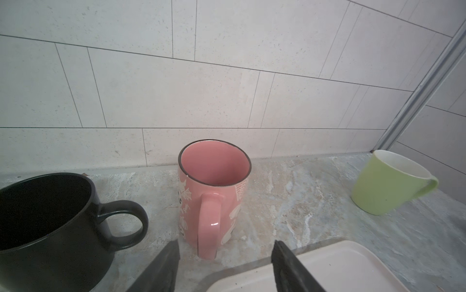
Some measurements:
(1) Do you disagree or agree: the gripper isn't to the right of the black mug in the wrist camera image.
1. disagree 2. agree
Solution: 1
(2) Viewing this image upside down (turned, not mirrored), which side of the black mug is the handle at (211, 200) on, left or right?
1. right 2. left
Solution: 2
